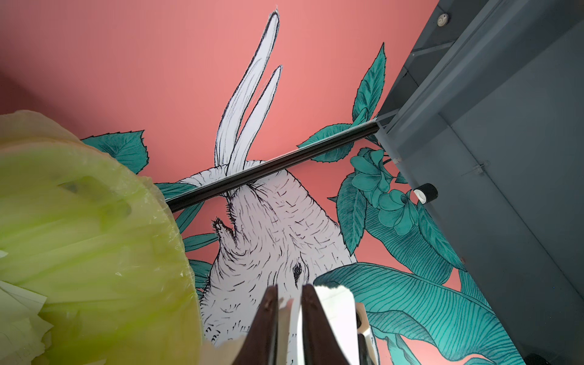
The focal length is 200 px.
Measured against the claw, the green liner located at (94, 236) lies left.
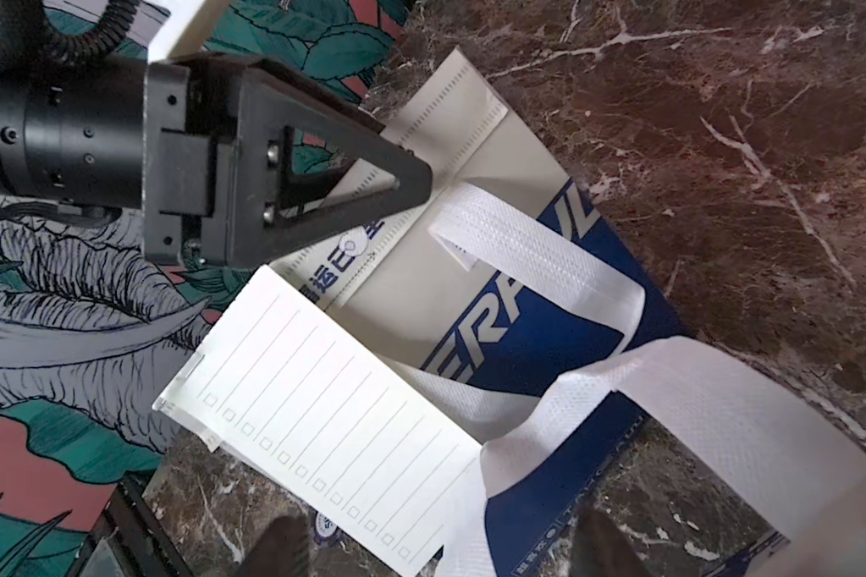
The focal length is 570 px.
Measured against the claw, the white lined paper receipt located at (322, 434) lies left.
